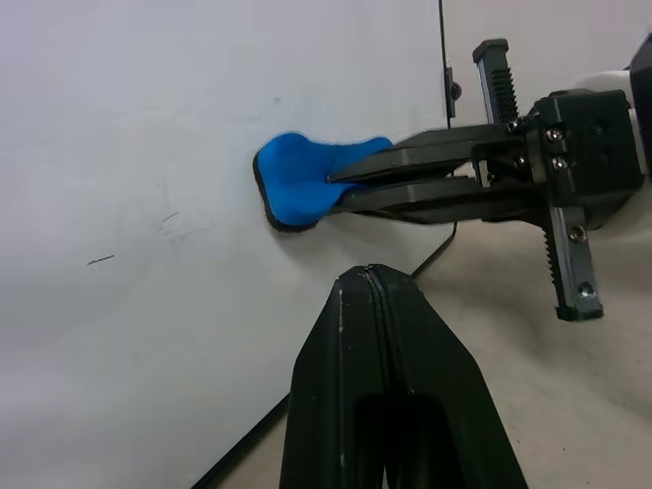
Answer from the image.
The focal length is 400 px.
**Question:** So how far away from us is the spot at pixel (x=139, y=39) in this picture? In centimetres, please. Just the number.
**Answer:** 10.8

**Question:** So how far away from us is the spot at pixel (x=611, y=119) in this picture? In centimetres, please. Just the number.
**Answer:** 13.3

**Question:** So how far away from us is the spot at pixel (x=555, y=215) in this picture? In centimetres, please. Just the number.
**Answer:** 14.8

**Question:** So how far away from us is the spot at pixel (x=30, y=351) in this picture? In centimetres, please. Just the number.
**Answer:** 9.1

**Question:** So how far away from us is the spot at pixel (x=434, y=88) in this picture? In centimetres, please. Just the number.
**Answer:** 25.2

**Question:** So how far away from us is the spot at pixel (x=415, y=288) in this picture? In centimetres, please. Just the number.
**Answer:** 8.0

